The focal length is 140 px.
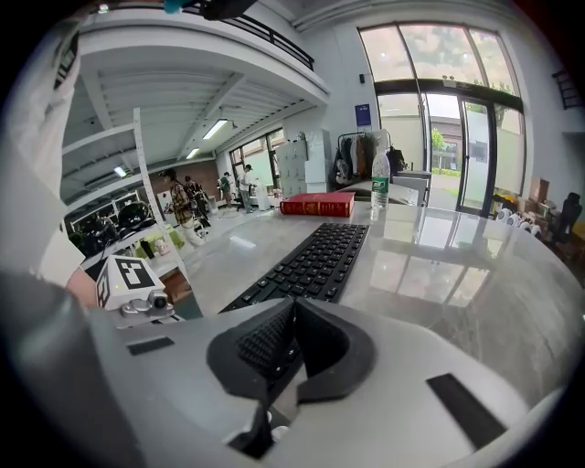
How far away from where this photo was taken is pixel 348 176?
252.7 centimetres

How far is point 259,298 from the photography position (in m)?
0.17

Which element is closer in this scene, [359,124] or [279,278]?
[279,278]

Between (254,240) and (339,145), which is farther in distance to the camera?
(339,145)

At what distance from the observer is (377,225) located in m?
0.36

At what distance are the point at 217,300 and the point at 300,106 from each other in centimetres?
407.0

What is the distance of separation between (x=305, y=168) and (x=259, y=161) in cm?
250.9

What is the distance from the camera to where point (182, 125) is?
2.32m

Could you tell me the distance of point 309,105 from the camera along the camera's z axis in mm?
2598

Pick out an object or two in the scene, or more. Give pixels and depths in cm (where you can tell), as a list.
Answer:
- red book (317,204): 47.5 cm
- keyboard (315,260): 23.7 cm
- water bottle (380,178)

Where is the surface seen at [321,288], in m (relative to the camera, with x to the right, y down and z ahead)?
(0.036, 0.077, 0.174)

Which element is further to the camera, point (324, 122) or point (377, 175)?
point (324, 122)

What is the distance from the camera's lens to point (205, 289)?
0.22 meters

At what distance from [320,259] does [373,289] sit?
9.8cm

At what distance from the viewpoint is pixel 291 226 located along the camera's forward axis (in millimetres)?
437

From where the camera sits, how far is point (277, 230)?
423mm

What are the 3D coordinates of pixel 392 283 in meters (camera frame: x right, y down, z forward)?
(0.152, 0.082, 0.180)

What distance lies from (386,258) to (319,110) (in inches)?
147.34
